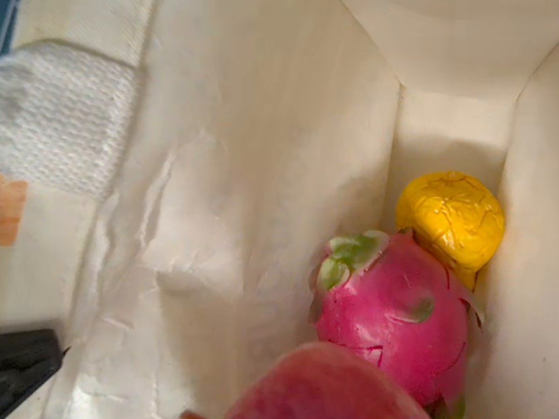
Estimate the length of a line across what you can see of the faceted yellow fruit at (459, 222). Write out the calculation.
Actual span: about 5.5 cm
Endpoints: (411, 182), (495, 252)
Span in pixels = sqrt((495 - 411)^2 + (252 - 182)^2) = 109 px
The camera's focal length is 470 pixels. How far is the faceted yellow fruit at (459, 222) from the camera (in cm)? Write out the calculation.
Depth = focal length * actual span / span in pixels = 470 * 5.5 / 109 = 23.7 cm
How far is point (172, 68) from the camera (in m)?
0.145
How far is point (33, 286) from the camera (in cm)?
14.6
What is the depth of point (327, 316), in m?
0.232
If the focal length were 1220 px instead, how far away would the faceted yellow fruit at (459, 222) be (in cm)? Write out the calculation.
Depth = focal length * actual span / span in pixels = 1220 * 5.5 / 109 = 61.6 cm
